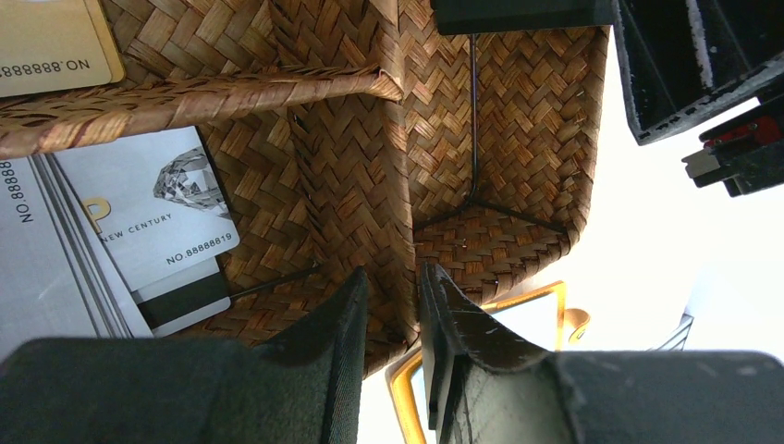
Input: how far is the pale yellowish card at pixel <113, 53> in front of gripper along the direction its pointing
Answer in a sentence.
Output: The approach-axis offset between the TCP and the pale yellowish card at pixel <113, 53> is 1.6 in.
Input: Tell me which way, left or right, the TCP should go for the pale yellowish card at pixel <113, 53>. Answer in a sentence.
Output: To line up with the pale yellowish card at pixel <113, 53>, the gripper must shift left.
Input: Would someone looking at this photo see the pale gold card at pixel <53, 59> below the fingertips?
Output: No.
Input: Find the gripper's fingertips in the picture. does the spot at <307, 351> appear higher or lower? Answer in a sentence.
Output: The spot at <307, 351> is lower in the picture.
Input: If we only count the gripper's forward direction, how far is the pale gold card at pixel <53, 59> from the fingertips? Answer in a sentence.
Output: The fingertips would draw level with the pale gold card at pixel <53, 59> after a forward move of 1.1 in.
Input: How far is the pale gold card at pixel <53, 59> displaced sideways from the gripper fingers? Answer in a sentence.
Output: Seen from the wrist camera, the pale gold card at pixel <53, 59> is offset from the fingertips by 4.0 in to the left.
